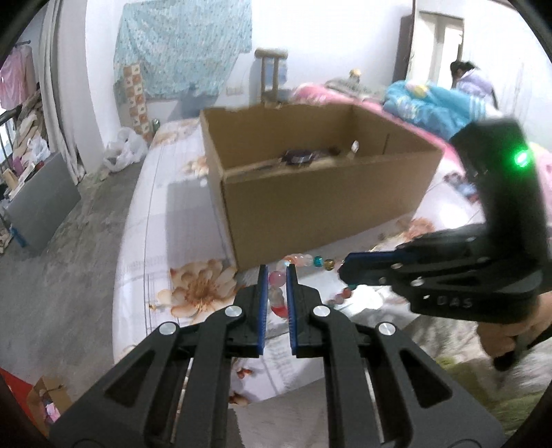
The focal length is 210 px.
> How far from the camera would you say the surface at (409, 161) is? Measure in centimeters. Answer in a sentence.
The distance from the camera to the surface at (409, 161) is 19.4 centimeters.
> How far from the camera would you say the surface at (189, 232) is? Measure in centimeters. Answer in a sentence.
The distance from the camera to the surface at (189, 232) is 25.1 centimeters.
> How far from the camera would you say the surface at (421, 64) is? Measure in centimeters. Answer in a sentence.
The distance from the camera to the surface at (421, 64) is 198.3 centimeters.
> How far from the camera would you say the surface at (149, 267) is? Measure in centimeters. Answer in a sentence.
The distance from the camera to the surface at (149, 267) is 20.7 centimeters.
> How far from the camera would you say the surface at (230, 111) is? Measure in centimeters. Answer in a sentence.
The distance from the camera to the surface at (230, 111) is 29.6 centimeters.
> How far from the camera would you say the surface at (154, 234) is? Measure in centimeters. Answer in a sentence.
The distance from the camera to the surface at (154, 234) is 24.3 centimeters.
